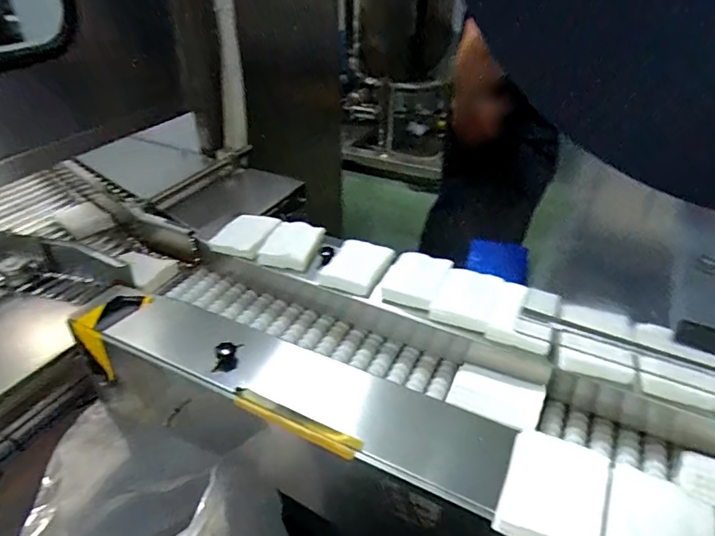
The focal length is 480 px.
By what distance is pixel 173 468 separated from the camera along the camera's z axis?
2.926 feet

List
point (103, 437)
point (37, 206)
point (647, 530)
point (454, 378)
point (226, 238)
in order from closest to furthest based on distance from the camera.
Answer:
point (647, 530) → point (454, 378) → point (226, 238) → point (103, 437) → point (37, 206)

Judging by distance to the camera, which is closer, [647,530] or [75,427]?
[647,530]

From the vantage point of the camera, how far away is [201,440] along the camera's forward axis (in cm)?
64.7

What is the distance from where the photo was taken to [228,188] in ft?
3.500

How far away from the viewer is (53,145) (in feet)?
2.949

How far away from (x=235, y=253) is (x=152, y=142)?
0.535 metres

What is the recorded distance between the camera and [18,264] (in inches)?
28.90

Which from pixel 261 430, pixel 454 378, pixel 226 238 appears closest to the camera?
pixel 454 378

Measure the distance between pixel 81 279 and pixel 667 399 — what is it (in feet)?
2.651

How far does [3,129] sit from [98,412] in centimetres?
54.8

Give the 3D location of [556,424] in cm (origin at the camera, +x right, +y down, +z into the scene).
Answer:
(22.8, 17.9, 55.1)

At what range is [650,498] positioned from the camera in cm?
40.2

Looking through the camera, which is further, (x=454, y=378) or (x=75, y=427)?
(x=75, y=427)

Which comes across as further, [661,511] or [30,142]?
[30,142]

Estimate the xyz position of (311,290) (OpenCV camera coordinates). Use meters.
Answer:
(-0.068, 0.033, 0.716)

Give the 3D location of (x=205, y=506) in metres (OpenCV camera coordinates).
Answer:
(-0.179, 0.281, 0.569)

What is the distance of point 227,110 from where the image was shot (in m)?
1.044

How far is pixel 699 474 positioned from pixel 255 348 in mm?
481

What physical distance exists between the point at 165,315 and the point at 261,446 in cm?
22.1

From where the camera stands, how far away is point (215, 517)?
581 millimetres

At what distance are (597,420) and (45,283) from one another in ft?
2.635

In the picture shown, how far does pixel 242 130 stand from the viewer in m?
1.159
